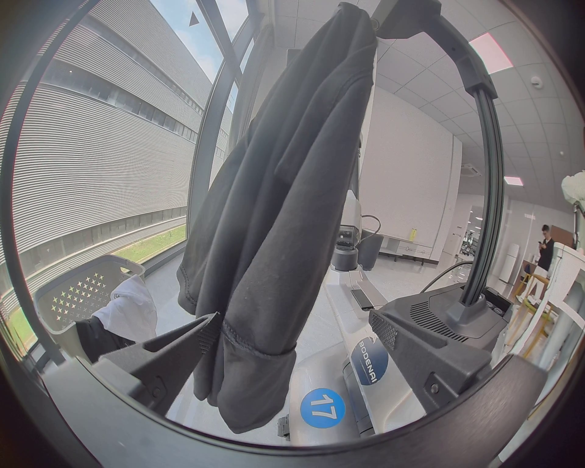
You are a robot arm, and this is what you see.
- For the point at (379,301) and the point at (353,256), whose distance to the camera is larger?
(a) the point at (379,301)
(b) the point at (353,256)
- (b)
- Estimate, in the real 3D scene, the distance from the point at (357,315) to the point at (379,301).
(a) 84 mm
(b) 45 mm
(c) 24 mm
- (a)
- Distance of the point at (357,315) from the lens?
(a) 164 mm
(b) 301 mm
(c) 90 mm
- (b)
